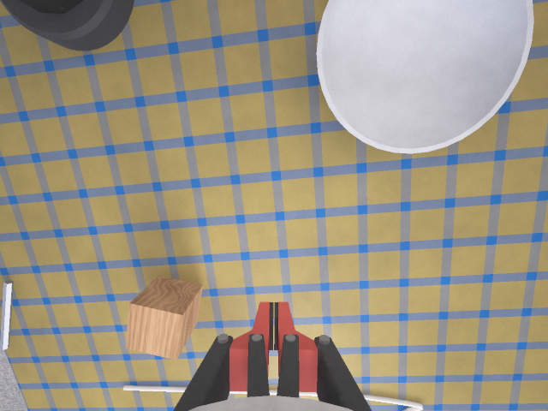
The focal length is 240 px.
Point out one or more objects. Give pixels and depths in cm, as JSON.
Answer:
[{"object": "cube", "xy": [163, 317], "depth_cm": 17.4}, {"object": "bowl", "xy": [420, 67], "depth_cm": 16.1}]

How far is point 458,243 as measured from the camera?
0.622 feet

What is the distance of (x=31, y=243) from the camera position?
0.705 ft

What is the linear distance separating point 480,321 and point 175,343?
0.254 metres

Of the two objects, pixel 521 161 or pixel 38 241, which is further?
pixel 38 241

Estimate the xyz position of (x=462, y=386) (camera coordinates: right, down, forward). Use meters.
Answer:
(0.174, 0.167, 0.218)

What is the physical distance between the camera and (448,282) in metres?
0.197

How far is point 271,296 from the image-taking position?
211 millimetres

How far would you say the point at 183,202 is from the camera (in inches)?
7.77

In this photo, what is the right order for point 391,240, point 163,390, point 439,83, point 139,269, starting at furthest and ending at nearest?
point 163,390 > point 139,269 > point 391,240 > point 439,83

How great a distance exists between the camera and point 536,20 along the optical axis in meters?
0.155

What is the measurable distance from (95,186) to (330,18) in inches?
8.47

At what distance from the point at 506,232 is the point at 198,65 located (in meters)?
0.269

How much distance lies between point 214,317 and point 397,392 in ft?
0.615

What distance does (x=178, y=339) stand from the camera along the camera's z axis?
0.178 m

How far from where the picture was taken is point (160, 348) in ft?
0.593

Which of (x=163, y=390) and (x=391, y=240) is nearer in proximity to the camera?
(x=391, y=240)

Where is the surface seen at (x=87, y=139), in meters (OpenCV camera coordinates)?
(-0.151, -0.054, 0.191)
